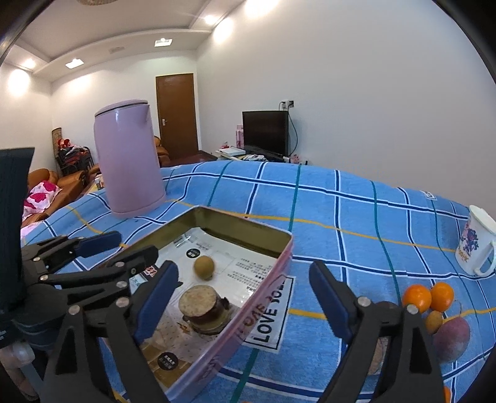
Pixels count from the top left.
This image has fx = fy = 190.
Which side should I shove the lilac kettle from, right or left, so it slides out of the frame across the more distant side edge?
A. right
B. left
B.
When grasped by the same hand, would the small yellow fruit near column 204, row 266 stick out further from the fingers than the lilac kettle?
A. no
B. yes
A.
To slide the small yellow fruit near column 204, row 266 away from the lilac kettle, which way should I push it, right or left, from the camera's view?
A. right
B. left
A.
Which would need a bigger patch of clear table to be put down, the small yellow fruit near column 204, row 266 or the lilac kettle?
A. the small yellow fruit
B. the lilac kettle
B.
